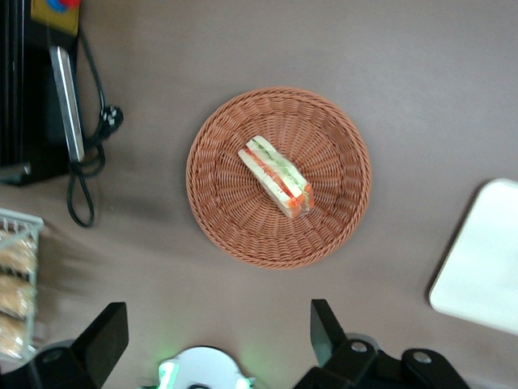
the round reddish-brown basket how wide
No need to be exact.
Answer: 11 in
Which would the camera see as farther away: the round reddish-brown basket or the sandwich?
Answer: the round reddish-brown basket
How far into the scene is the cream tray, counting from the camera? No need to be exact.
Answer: 23 in
